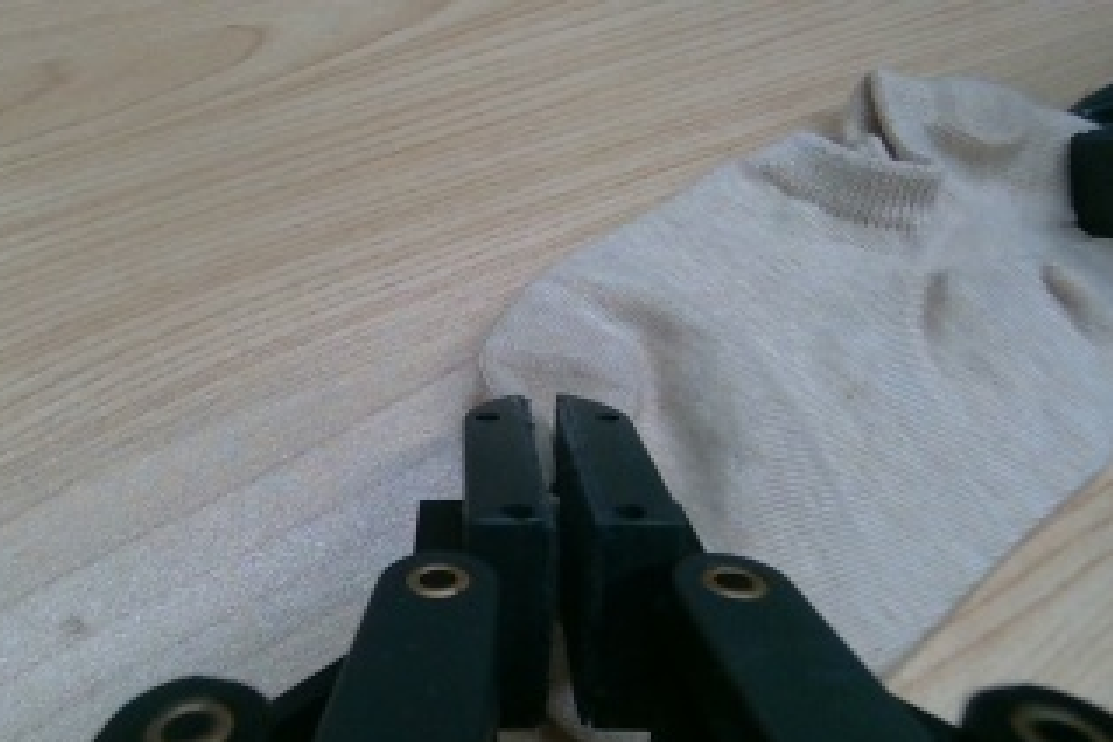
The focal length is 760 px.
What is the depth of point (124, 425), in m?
0.114
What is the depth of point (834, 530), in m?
0.099
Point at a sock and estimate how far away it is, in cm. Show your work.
Pixel: (880, 351)
Edges: (711, 175), (1039, 519)
Span in pixels = √((1039 − 711)² + (519 − 175)²) = 475 px
Real span ≈ 8.5 cm
Depth = focal length × real span ÷ span in pixels = 760 × 8.5 ÷ 475 = 13.6 cm
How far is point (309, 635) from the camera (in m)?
0.101
